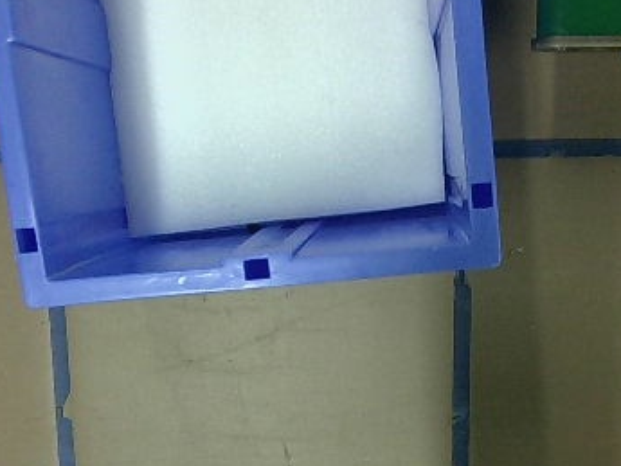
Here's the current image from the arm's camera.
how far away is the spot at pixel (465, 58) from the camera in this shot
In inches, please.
13.3
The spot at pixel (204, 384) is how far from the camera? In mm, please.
505
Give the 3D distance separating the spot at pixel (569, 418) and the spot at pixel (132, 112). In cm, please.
30.3
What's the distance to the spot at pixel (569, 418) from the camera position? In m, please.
0.481
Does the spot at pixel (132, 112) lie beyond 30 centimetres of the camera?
yes
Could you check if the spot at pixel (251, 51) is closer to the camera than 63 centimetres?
yes
